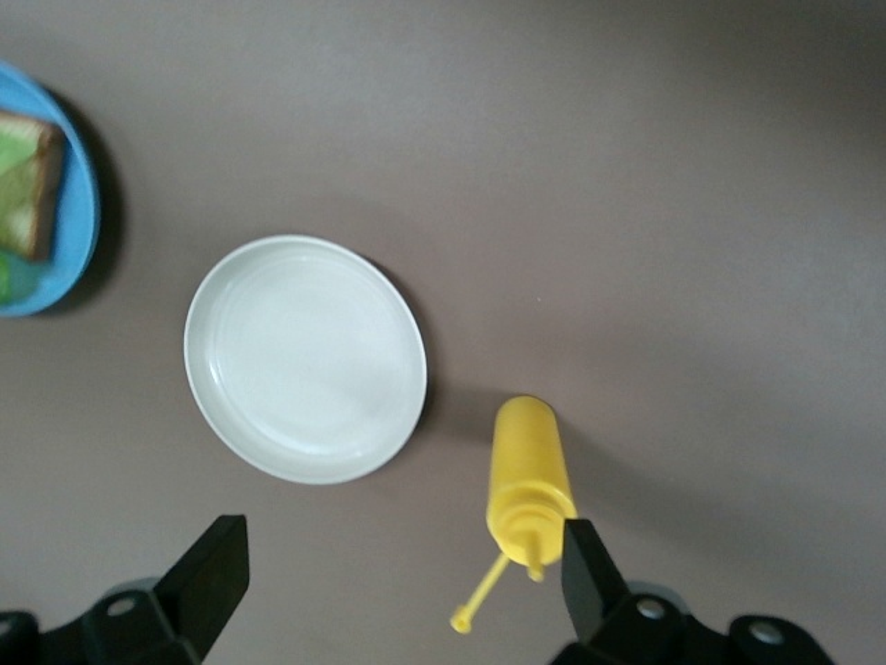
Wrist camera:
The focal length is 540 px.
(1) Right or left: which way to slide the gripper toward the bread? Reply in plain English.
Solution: Left, no doubt.
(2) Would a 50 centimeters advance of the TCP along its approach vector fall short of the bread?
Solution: nope
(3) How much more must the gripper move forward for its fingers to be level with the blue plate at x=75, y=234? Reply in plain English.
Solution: That'd be 29.3 centimeters.
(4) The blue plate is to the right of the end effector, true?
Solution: nope
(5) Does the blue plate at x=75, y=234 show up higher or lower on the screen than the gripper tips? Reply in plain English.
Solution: In the image, the blue plate at x=75, y=234 appears higher than the gripper tips.
